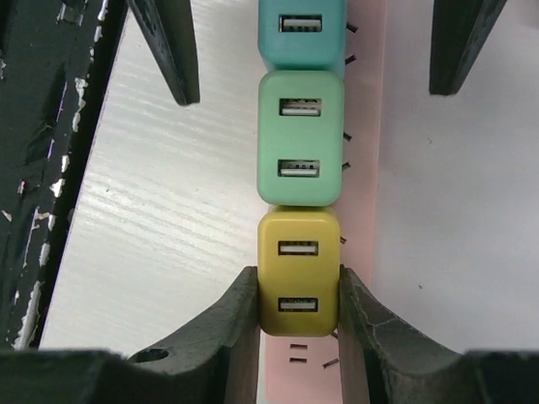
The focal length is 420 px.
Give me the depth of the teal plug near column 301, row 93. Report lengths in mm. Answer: Approximately 122 millimetres.
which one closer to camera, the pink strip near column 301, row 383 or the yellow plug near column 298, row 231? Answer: The yellow plug.
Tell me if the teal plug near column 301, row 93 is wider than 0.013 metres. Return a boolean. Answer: True
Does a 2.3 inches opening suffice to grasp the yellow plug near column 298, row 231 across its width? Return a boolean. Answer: True
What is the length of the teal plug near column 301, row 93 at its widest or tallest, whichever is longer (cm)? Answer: Approximately 3.9 centimetres.
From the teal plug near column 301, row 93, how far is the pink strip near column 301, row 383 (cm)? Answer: Approximately 14.3 centimetres.
